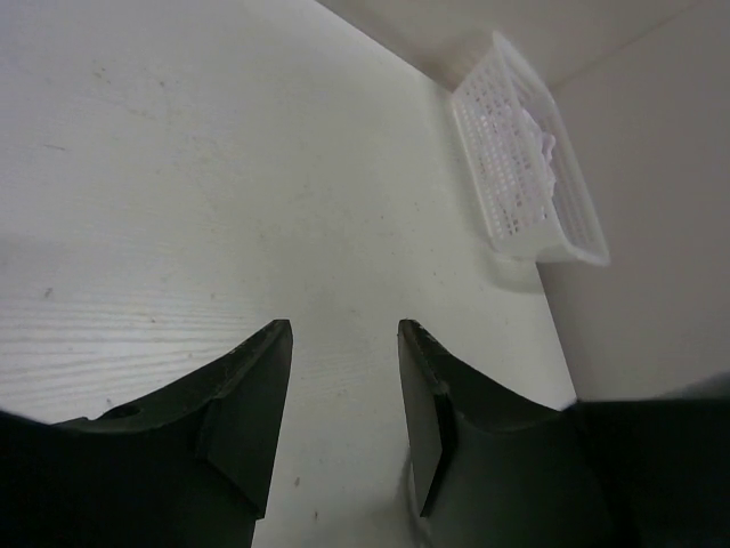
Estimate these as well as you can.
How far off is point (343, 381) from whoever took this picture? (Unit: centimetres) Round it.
I'd say 35 cm.
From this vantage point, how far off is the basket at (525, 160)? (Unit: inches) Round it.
It's 24 in away.
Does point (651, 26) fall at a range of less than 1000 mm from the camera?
Yep.
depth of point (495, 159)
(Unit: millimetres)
644 mm from the camera.
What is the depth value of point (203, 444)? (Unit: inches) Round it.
The camera is 3 in from point (203, 444).
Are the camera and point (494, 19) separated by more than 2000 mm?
Nope.
